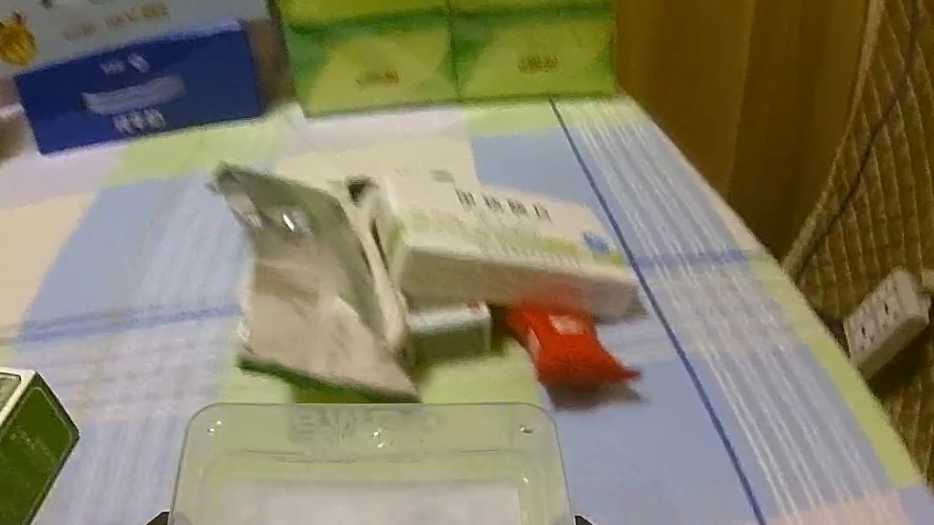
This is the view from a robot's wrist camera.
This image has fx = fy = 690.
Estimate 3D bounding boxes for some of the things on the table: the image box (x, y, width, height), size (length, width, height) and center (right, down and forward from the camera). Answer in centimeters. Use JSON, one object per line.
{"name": "red packet", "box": [504, 305, 136, 83], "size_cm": [5.4, 4.1, 2.4], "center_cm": [4.6, 3.8, 30.7]}

